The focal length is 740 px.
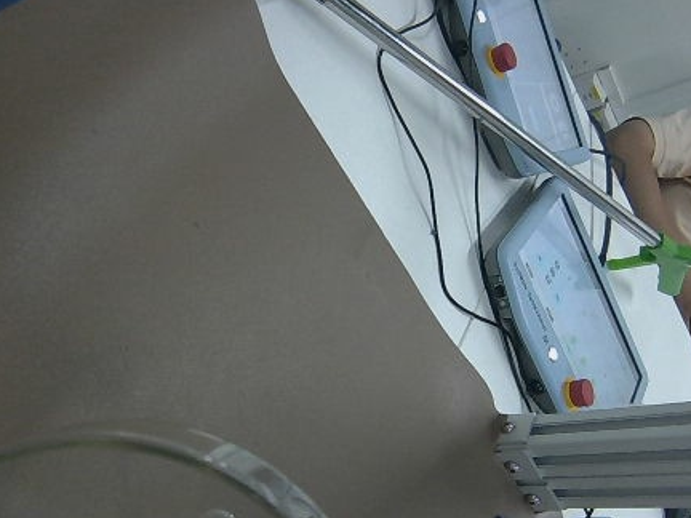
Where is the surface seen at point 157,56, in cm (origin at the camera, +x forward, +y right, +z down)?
(34.9, -8.7, -9.4)

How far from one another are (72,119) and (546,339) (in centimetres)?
56.8

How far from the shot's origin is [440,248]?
0.70 meters

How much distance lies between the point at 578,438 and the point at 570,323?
14.98 inches

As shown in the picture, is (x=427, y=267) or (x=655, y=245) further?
(x=655, y=245)

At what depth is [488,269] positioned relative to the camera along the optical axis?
0.75 meters

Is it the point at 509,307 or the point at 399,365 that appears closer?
the point at 399,365

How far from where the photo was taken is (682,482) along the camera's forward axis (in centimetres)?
43.1

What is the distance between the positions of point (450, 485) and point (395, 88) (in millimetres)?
395

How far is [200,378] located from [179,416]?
0.02 meters

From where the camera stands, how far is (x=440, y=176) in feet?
2.40

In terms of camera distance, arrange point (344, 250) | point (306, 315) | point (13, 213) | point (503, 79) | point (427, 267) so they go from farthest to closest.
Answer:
point (503, 79) > point (427, 267) > point (344, 250) > point (306, 315) > point (13, 213)

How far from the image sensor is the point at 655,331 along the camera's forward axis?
43.45 inches

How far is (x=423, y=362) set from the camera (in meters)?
0.45

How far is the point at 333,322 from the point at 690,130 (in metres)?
1.27

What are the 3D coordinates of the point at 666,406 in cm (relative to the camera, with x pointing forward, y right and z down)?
(43.8, 18.8, 8.7)

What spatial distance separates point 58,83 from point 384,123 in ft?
1.34

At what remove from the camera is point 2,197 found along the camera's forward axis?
27.4 cm

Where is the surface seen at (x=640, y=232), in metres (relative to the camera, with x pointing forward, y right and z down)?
(0.911, 0.356, -0.031)

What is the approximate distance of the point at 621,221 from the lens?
0.89 m

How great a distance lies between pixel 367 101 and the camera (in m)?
0.67

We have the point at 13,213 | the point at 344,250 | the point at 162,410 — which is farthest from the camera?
the point at 344,250

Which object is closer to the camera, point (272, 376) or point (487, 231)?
point (272, 376)
